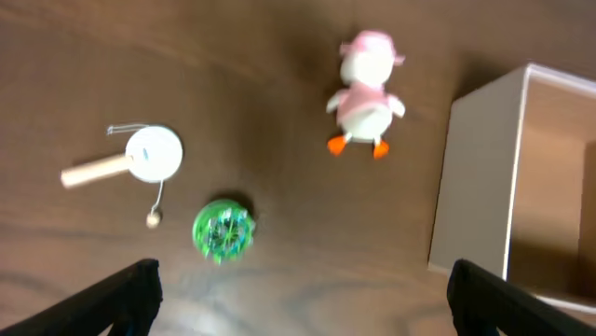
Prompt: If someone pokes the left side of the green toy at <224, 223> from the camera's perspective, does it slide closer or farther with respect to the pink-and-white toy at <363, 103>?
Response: closer

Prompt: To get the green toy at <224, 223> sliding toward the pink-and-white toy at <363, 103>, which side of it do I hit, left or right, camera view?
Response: left

